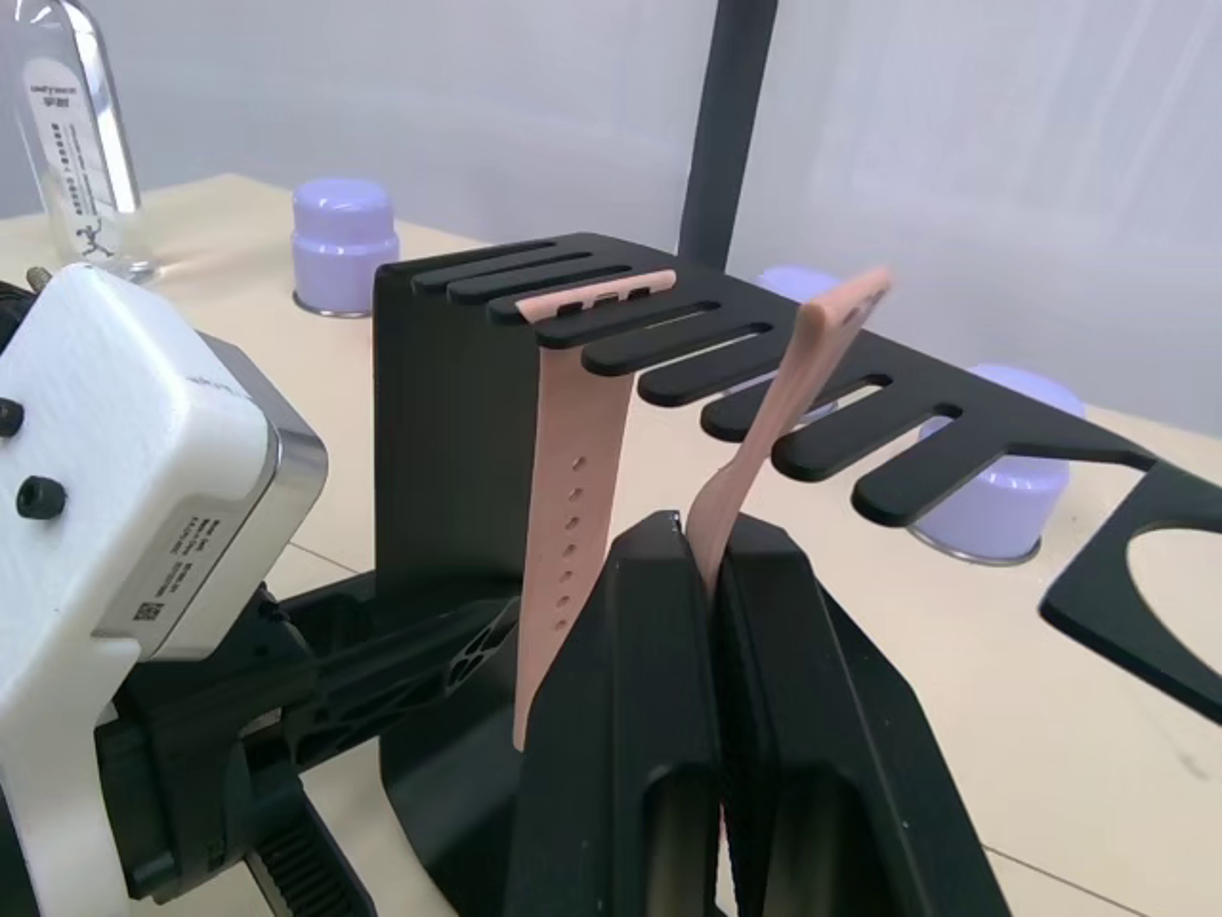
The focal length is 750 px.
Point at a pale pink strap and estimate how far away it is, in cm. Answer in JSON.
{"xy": [833, 316], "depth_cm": 6.5}
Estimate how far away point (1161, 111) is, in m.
0.539
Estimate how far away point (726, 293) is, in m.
0.131
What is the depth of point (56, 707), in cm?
9.1
